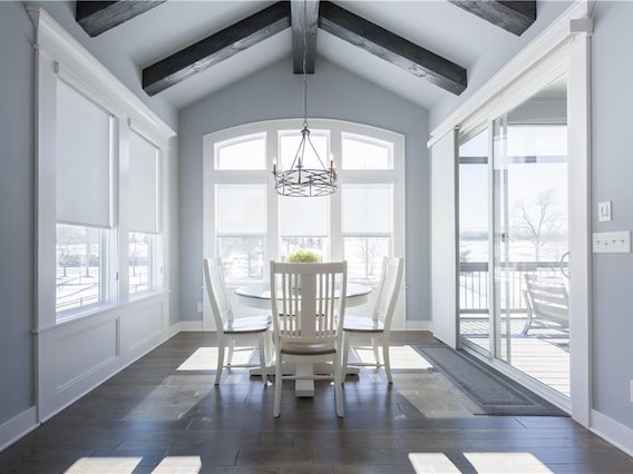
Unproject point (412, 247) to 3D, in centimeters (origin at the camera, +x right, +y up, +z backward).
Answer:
(130, -14, -529)

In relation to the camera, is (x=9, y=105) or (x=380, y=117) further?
(x=380, y=117)

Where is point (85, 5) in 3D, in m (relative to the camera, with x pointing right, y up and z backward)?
(-1.70, 1.71, -2.80)

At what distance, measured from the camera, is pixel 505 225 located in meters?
3.47

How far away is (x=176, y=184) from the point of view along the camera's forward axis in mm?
5106

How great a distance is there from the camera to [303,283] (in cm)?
256

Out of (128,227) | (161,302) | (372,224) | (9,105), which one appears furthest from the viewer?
(372,224)

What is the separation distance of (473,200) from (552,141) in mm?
1224

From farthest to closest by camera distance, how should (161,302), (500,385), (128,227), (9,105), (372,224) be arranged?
(372,224)
(161,302)
(128,227)
(500,385)
(9,105)

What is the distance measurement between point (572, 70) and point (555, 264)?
130cm

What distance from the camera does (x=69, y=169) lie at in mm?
2807

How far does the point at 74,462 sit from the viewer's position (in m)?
1.99

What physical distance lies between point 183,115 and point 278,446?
4.48 meters

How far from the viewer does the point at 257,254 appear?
5.23 meters

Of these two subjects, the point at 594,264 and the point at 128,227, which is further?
the point at 128,227

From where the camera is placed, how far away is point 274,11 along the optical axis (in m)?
4.07

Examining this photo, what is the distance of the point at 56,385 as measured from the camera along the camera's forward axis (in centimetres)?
257

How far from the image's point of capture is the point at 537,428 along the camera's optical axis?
7.95 ft

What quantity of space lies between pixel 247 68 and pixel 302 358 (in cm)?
392

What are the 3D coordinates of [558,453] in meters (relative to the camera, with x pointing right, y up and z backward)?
(1.31, -1.17, -2.15)

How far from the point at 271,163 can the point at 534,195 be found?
3.20 metres

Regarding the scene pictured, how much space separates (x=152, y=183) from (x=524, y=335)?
13.2 ft

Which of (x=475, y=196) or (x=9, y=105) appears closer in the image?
(x=9, y=105)
